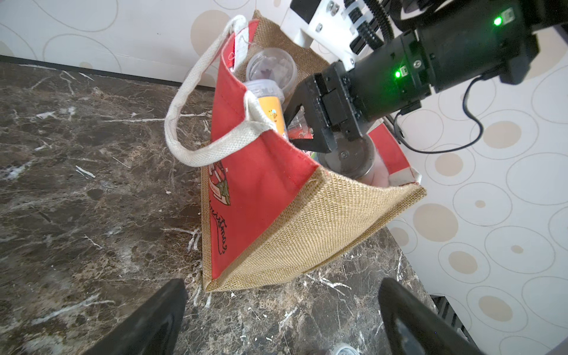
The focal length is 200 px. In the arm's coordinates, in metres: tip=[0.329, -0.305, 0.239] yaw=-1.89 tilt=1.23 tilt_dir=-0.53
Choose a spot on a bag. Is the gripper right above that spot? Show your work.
Bag: at (287, 215)
Where the gripper would land: (187, 330)
Error right in the image ≈ 0.021 m
Error up in the image ≈ 0.058 m
Image right, in the arm's axes = (cos(yaw), sin(yaw)) = (cos(-1.89), sin(-1.89)) = (-0.314, -0.949)
Image up, in the arm's axes = (-sin(yaw), cos(yaw)) = (0.949, -0.314)
Move = error right × image right + error up × image up = 0.021 × (-0.314, -0.949) + 0.058 × (0.949, -0.314) = (0.048, -0.038) m
Goal = tip + move = (0.329, -0.305) + (0.048, -0.038) = (0.377, -0.343) m
Length of the move = √(0.048² + (-0.038)²) = 0.061 m
Lined up (within 0.02 m)? 0.061 ≥ 0.02, so no
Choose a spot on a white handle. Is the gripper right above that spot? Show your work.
White handle: at (241, 136)
Where the gripper would land: (187, 330)
Error right in the image ≈ -0.029 m (measured in the arm's xy plane; from this camera angle, the point appears right of the landing spot)
Error up in the image ≈ 0.104 m
Image right, in the arm's axes = (cos(yaw), sin(yaw)) = (cos(-1.89), sin(-1.89)) = (-0.314, -0.949)
Image up, in the arm's axes = (-sin(yaw), cos(yaw)) = (0.949, -0.314)
Move = error right × image right + error up × image up = -0.029 × (-0.314, -0.949) + 0.104 × (0.949, -0.314) = (0.108, -0.005) m
Goal = tip + move = (0.329, -0.305) + (0.108, -0.005) = (0.437, -0.310) m
Length of the move = √(0.108² + (-0.005)²) = 0.108 m
Lined up (within 0.02 m)? 0.108 ≥ 0.02, so no
